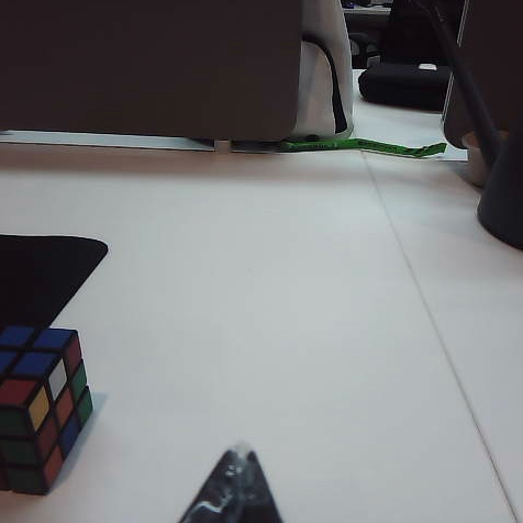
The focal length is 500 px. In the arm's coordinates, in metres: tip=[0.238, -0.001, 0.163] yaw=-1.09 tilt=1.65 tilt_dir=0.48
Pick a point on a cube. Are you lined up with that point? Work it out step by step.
Cube: at (10, 410)
Spot straight below the gripper: below the image
Gap right in the image ≈ -0.112 m
Gap up in the image ≈ 0.095 m
Image right, in the arm's axes = (cos(yaw), sin(yaw)) = (cos(-1.09), sin(-1.09)) = (0.462, -0.887)
Image up, in the arm's axes = (-sin(yaw), cos(yaw)) = (0.887, 0.462)
Move = gap right · image right + gap up · image up = -0.112 · (0.462, -0.887) + 0.095 · (0.887, 0.462) = (0.033, 0.143) m
Target = tip + move = (0.238, -0.001) + (0.033, 0.143) = (0.271, 0.142) m
Distance to move = √(0.033² + 0.143²) = 0.147 m
Lined up (within 0.02 m)? 0.147 ≥ 0.02, so no
